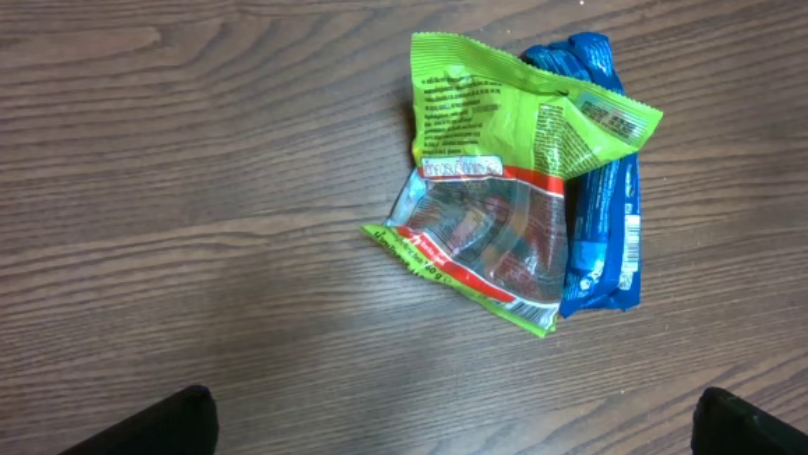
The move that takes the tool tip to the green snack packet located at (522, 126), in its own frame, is 4.0 cm right, 2.6 cm up and 18.1 cm forward.
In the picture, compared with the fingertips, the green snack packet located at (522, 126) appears higher.
